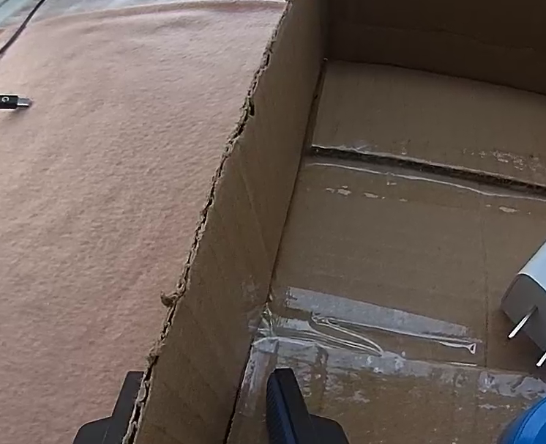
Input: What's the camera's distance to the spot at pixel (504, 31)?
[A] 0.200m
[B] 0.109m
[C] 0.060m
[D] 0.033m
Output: A
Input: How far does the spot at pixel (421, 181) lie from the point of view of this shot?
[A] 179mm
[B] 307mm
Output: A
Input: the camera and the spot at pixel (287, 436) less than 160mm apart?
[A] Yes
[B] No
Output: A
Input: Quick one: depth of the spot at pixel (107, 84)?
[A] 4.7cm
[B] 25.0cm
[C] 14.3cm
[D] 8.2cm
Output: B
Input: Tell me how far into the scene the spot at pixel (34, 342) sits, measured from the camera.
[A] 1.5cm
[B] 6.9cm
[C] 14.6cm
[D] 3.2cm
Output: C
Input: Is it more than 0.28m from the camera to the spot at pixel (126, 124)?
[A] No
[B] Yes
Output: A
